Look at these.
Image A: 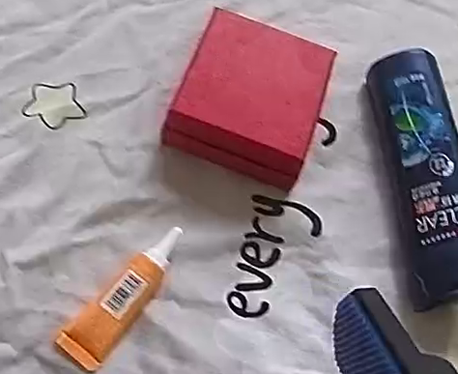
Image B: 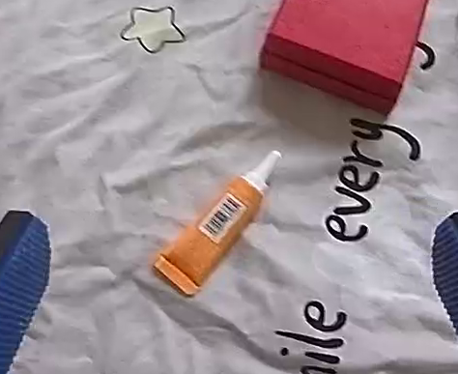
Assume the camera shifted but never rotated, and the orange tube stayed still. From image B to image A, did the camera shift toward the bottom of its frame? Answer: no
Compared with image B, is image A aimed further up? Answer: yes
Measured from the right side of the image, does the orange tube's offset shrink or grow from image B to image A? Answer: grow
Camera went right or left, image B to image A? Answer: right
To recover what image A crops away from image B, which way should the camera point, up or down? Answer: down
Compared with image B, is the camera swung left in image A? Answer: no
